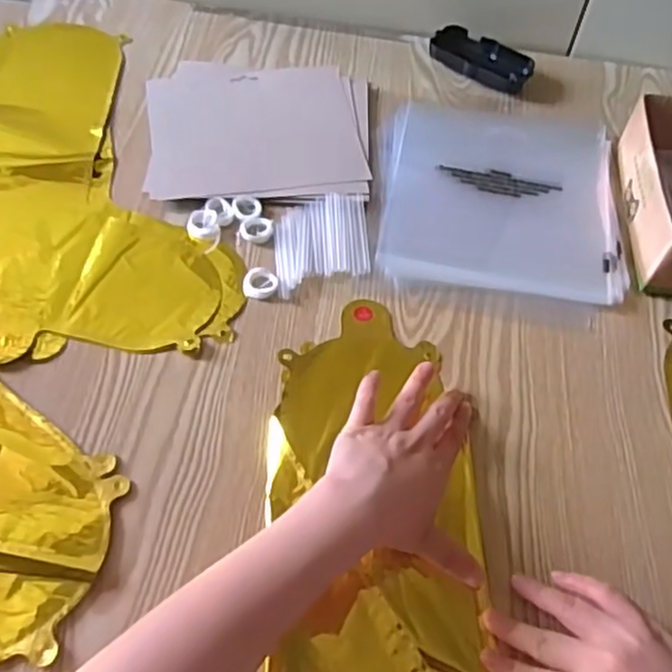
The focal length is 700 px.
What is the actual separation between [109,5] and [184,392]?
50.7 cm

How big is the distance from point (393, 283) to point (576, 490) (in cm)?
21.9

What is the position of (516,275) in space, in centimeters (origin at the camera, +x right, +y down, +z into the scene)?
(15.7, -5.2, 60.1)

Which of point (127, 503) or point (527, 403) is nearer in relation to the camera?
point (127, 503)

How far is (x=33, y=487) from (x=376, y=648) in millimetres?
248

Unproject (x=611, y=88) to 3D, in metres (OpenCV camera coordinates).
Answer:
(0.308, -0.276, 0.768)

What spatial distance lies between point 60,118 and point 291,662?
53.4cm

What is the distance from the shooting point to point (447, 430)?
0.496 metres

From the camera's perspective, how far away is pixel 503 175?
0.658 m

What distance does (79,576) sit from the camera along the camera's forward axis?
1.439ft

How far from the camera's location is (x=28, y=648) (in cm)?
42.2

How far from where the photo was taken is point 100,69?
0.722 m

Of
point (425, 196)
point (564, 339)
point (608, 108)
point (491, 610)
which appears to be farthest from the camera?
point (608, 108)

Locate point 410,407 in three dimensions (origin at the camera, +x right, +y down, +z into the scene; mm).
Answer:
(52, 50, 487)

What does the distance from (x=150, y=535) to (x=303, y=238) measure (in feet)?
0.898

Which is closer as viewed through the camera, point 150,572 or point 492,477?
point 150,572

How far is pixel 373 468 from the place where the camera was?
423 millimetres

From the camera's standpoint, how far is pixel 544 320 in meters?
0.577

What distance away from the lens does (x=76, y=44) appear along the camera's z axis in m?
0.743

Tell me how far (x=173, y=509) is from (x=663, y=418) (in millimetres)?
369

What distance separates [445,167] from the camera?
0.660 m

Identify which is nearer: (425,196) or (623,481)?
(623,481)

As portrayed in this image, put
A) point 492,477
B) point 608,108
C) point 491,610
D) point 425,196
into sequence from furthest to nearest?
point 608,108 → point 425,196 → point 492,477 → point 491,610
